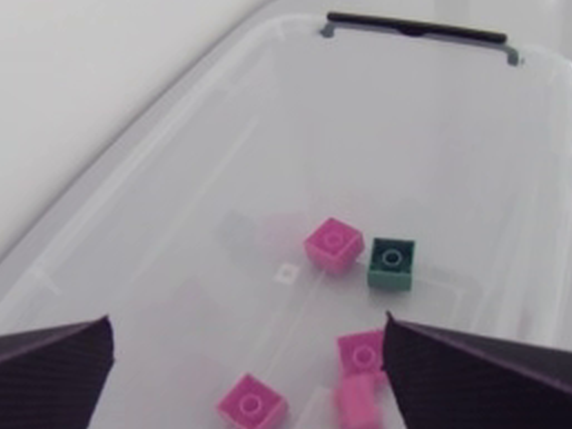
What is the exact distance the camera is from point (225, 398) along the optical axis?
0.295 meters

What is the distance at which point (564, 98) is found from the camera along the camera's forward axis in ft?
0.688

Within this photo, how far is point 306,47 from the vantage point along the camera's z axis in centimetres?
29.5

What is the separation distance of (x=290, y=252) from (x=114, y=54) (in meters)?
0.311

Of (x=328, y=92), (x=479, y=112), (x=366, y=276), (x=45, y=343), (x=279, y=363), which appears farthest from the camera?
(x=366, y=276)

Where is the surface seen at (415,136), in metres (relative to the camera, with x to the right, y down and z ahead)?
(0.081, -0.048, 0.305)

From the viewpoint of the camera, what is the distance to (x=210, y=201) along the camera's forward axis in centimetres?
27.4

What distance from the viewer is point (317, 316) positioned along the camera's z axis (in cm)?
35.4

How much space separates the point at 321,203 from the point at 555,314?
0.248 meters

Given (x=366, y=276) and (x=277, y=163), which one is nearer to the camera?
(x=277, y=163)

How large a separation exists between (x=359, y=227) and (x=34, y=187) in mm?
326

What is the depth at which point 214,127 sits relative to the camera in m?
0.265

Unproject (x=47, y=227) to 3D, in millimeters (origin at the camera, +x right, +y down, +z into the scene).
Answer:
(-234, 14, 460)

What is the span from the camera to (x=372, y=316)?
13.63 inches

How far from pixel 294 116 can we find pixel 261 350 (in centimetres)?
16.0

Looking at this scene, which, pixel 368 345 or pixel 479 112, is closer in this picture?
pixel 479 112

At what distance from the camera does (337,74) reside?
0.976ft
